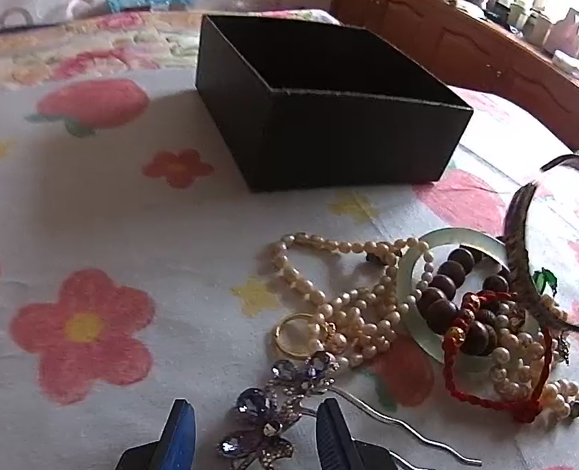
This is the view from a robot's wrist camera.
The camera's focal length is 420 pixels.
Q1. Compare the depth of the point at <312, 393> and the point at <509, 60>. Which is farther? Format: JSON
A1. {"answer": "point at <509, 60>"}

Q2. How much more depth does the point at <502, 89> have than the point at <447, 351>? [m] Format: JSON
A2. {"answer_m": 1.22}

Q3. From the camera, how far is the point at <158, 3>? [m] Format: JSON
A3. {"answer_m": 1.64}

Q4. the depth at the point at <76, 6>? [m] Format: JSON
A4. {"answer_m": 1.58}

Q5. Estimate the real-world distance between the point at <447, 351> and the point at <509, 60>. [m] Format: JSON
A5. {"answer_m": 1.55}

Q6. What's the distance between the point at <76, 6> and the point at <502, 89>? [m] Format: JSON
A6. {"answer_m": 1.82}

